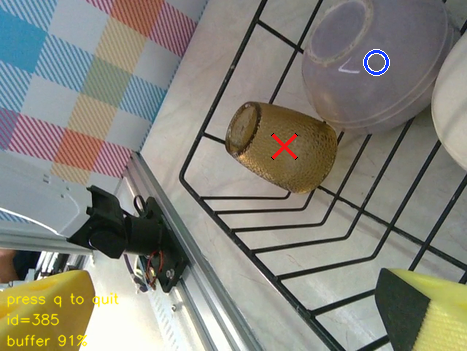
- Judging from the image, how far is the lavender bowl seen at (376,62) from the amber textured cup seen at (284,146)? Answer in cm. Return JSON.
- {"result_cm": 8.5}
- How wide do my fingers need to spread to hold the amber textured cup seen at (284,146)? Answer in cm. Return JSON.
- {"result_cm": 6.4}
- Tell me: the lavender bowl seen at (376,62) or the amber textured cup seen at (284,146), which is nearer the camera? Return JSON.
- {"result": "lavender bowl"}
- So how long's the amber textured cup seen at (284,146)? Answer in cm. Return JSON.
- {"result_cm": 9.7}
